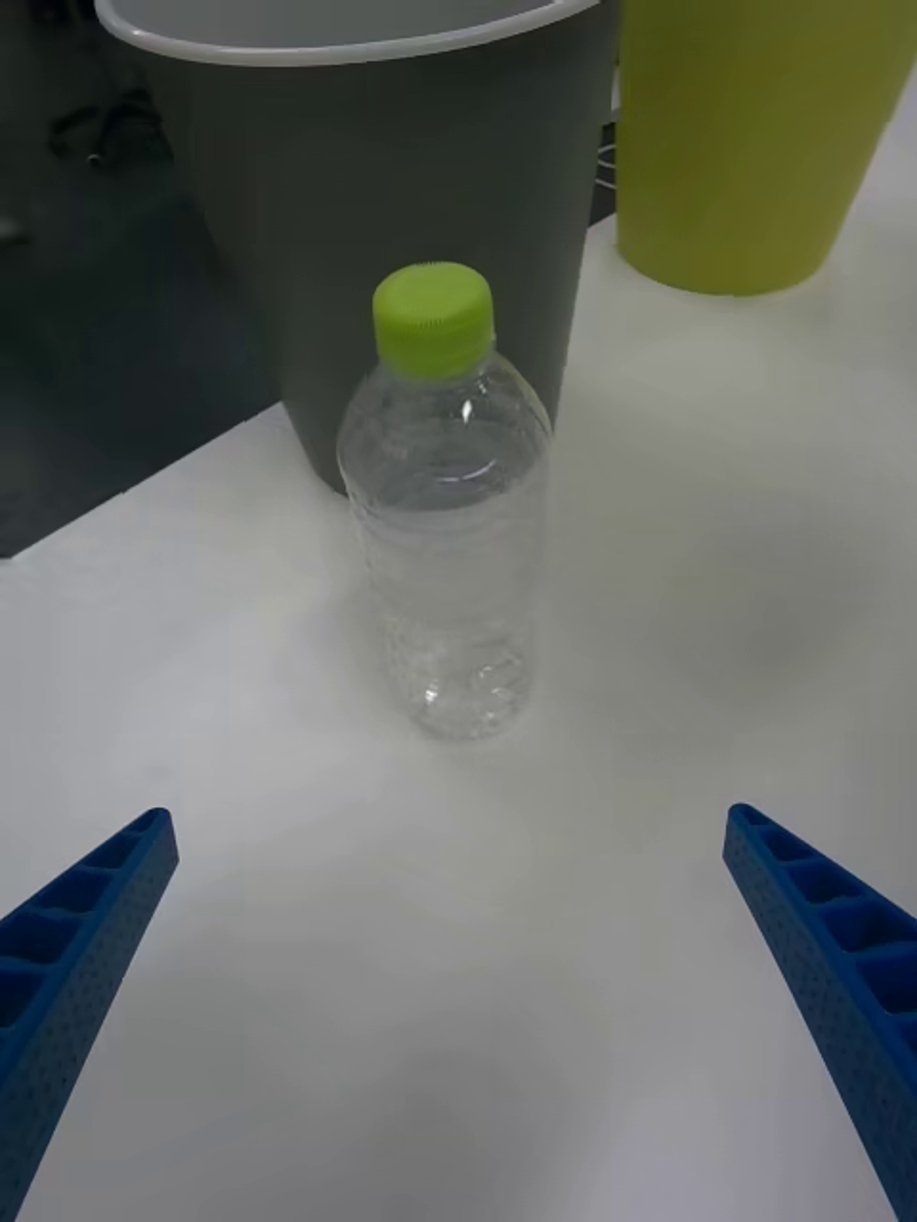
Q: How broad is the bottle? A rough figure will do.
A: 6 centimeters
